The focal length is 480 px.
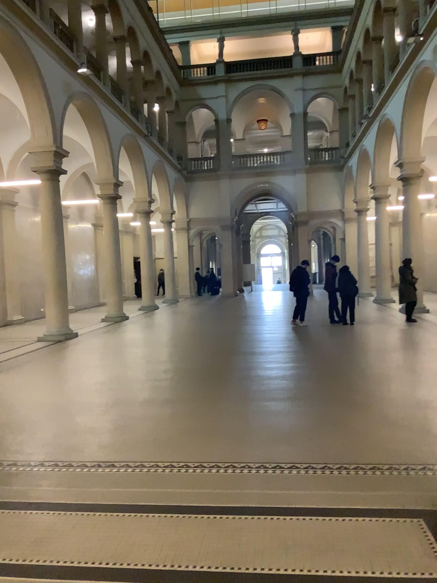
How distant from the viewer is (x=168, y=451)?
4.16 m

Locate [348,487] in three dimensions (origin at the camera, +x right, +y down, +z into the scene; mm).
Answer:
(915, 1415, 3377)

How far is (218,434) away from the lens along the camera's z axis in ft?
14.7

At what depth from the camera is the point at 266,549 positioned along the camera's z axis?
267 centimetres

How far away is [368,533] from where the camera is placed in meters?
2.81

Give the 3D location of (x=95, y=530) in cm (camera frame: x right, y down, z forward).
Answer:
(-75, 150, 295)

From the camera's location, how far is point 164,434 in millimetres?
4512

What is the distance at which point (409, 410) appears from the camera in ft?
15.6

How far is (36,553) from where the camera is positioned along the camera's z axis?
272 cm

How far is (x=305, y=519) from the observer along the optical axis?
9.84ft

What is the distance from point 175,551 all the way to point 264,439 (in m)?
1.77

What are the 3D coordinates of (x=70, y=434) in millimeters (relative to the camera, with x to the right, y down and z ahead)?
(-1375, 1401, 4512)

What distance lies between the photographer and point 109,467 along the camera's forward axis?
387 centimetres

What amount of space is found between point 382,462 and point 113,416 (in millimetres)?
2643
